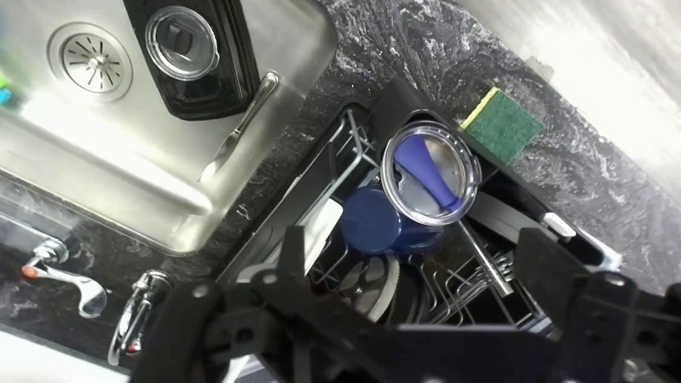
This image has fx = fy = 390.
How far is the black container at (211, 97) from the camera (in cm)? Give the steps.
True size ~ 13.7 cm
Edge pixels: (147, 65), (249, 38)
Apparent size = sqrt((249 - 147)**2 + (65 - 38)**2) = 106 px
Depth = focal length * true size / apparent size = 390 * 13.7 / 106 = 50.4 cm
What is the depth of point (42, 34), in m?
0.540
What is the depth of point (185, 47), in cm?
49.6
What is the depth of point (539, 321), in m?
0.438
